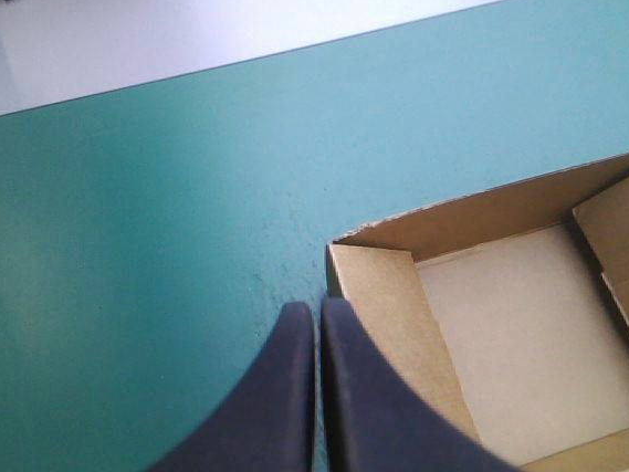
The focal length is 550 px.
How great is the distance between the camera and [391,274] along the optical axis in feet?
1.368

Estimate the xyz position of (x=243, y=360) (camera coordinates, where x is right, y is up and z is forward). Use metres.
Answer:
(-0.059, -0.103, 0.462)

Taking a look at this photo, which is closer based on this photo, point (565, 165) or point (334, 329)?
point (334, 329)

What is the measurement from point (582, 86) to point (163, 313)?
1.524ft

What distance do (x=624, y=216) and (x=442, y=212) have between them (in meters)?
0.145

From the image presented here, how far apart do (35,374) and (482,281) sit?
1.250ft

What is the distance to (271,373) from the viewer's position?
8.8 centimetres

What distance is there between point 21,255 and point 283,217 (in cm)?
23.9

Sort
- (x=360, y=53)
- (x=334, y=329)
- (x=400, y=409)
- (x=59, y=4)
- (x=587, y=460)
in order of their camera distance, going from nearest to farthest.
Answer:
(x=400, y=409) → (x=334, y=329) → (x=587, y=460) → (x=360, y=53) → (x=59, y=4)

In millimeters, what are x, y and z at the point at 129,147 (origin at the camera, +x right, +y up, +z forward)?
(-184, 89, 541)

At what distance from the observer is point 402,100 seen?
0.554m

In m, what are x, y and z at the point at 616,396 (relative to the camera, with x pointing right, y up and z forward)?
(0.234, -0.124, 0.441)

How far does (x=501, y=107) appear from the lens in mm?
548

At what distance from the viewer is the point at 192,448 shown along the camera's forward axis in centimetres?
6.9

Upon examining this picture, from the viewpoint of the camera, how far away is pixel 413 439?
0.070m

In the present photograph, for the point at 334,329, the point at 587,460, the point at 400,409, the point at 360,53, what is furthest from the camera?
the point at 360,53

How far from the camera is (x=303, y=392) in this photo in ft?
0.278

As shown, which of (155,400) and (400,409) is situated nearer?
(400,409)

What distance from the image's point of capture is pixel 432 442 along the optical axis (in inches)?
2.71

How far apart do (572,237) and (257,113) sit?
12.56 inches

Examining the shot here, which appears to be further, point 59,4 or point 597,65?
point 59,4

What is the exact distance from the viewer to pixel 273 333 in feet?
0.335

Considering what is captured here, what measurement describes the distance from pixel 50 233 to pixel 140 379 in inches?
6.48
